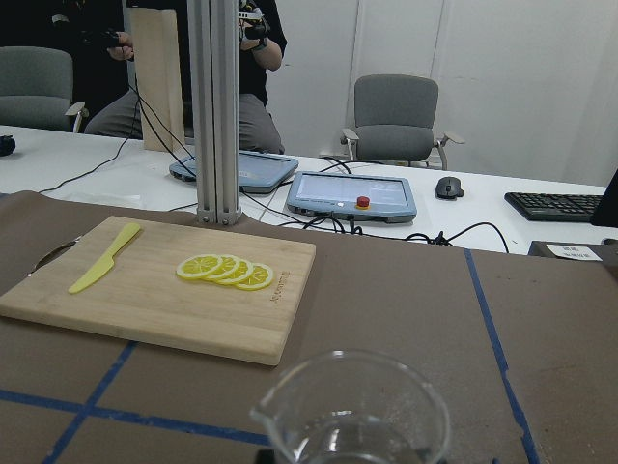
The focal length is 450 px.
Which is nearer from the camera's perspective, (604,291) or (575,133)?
(604,291)

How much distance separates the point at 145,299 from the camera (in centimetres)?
52.3

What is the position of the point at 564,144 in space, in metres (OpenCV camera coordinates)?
(1.412, -0.477, 2.475)

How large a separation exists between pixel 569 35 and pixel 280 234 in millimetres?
2265

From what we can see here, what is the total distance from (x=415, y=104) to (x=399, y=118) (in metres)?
0.10

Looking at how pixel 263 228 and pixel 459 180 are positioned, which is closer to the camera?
pixel 263 228

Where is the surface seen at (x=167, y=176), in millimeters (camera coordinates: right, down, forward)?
(-380, -144, 1191)

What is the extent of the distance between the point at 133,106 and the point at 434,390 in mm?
1479

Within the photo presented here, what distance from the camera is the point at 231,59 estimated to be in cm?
61.1

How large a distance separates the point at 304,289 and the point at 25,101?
247.0 cm

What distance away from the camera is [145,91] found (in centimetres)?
130.0

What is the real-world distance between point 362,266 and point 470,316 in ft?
0.54

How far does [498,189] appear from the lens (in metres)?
1.25

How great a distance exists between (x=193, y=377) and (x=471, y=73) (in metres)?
2.37

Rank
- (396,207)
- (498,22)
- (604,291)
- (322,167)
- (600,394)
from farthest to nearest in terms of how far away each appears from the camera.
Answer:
(498,22)
(322,167)
(396,207)
(604,291)
(600,394)

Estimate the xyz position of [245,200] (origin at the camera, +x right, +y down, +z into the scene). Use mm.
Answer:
(-154, -72, 1071)

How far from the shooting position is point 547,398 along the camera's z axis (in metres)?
0.45

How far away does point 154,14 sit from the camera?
1207 millimetres

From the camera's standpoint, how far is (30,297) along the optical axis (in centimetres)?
51.1

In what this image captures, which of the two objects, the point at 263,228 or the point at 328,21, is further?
the point at 328,21

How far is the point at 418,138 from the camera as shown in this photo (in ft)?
7.52

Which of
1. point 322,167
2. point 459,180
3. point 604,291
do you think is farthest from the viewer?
point 322,167

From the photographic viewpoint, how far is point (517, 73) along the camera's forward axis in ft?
7.69
